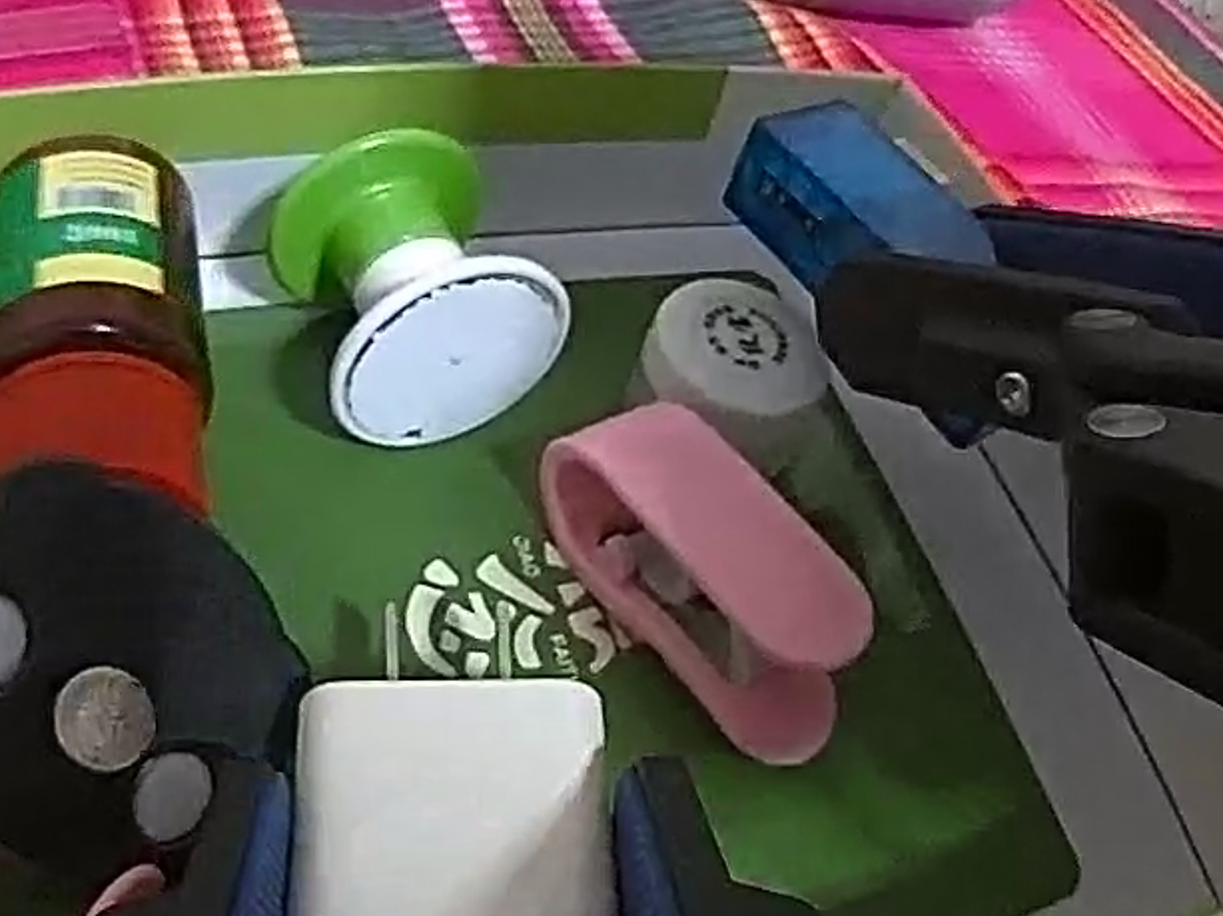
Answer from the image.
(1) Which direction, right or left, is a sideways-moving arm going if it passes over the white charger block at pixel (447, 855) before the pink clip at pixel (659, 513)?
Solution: Right
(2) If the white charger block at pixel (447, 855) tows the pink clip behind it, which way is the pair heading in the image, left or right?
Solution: Left
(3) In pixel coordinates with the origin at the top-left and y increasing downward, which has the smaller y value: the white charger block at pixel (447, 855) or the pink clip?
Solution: The pink clip
